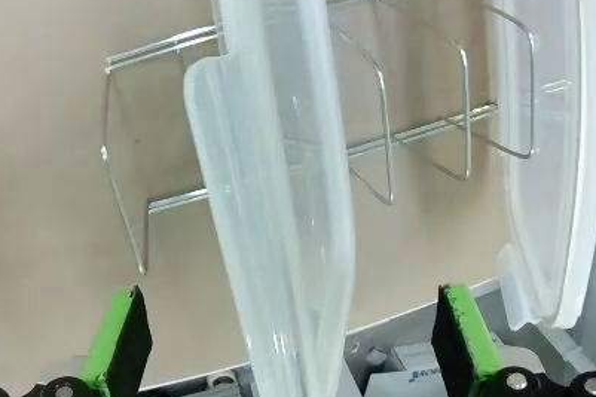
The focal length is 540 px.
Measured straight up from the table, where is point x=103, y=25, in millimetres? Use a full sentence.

Measured up from the table, point x=103, y=25 is at 0 mm.

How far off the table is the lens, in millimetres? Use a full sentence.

The lens's height over the table is 283 mm.

